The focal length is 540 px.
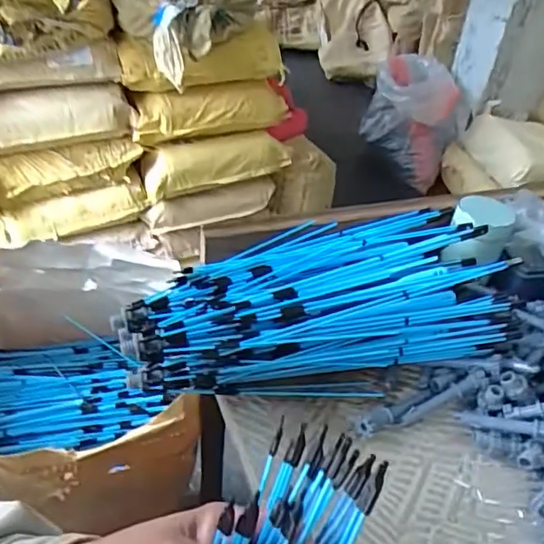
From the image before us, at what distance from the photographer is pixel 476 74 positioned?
7.519ft

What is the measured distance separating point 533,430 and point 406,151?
2.028m

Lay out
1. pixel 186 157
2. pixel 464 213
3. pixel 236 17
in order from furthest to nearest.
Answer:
pixel 186 157 > pixel 236 17 > pixel 464 213

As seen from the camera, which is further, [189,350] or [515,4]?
[515,4]

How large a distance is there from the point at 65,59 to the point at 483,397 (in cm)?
114.5

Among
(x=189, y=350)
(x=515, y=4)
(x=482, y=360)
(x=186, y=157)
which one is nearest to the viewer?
(x=189, y=350)

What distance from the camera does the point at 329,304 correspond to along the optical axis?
472 millimetres

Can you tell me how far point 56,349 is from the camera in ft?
2.679

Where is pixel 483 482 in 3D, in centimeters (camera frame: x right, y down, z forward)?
(18.1, 18.0, 45.7)

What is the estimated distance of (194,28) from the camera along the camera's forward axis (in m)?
1.226

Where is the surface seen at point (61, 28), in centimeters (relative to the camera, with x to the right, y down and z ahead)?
(-45.1, -52.0, 114.6)

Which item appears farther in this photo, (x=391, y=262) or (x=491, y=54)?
(x=491, y=54)

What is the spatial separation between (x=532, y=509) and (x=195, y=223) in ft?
3.995

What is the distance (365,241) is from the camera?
544 mm

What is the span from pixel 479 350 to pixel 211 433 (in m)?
0.310

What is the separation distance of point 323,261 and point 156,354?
0.597 feet

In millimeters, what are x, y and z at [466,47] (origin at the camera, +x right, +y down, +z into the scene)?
(841, -970, 2319)

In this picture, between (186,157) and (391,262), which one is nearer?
(391,262)

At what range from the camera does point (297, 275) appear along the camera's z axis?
19.95 inches

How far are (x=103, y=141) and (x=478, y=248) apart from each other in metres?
1.043

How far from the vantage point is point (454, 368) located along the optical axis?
1.710ft

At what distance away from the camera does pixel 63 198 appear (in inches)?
54.24

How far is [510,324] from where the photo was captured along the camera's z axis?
50.3 cm
